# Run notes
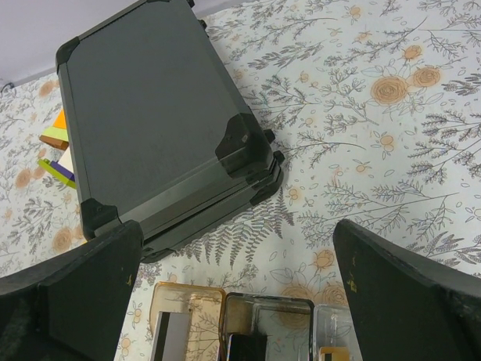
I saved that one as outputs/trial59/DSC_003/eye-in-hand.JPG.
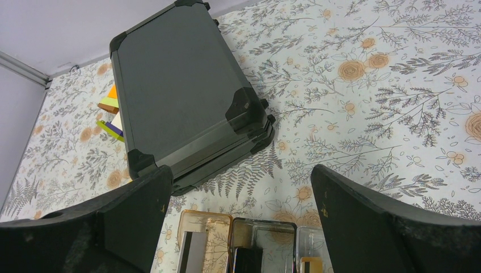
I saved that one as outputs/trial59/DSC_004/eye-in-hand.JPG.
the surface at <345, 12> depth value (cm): 43.7
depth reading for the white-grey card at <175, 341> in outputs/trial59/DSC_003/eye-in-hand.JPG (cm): 35.3
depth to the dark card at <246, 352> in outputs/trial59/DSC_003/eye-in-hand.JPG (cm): 30.8
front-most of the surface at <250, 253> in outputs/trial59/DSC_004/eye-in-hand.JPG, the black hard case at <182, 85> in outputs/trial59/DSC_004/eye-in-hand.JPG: surface at <250, 253> in outputs/trial59/DSC_004/eye-in-hand.JPG
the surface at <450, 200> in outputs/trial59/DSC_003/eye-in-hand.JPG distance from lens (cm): 32.5
